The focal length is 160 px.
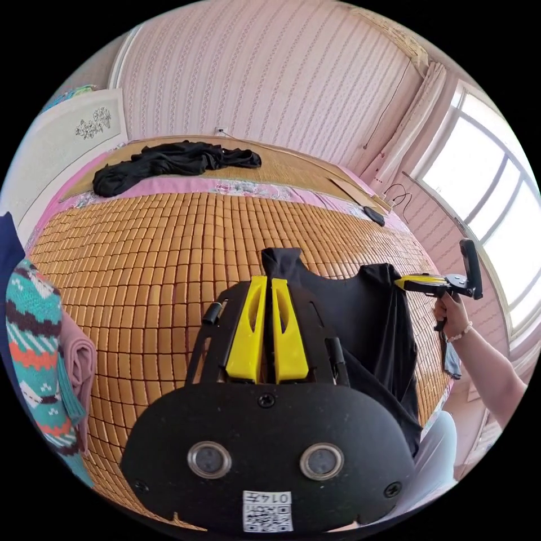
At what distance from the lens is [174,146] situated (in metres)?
0.496
